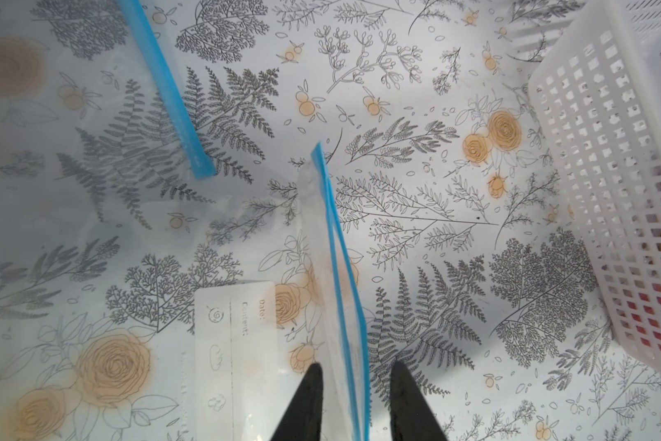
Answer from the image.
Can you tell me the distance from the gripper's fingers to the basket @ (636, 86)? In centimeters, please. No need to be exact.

24 centimeters

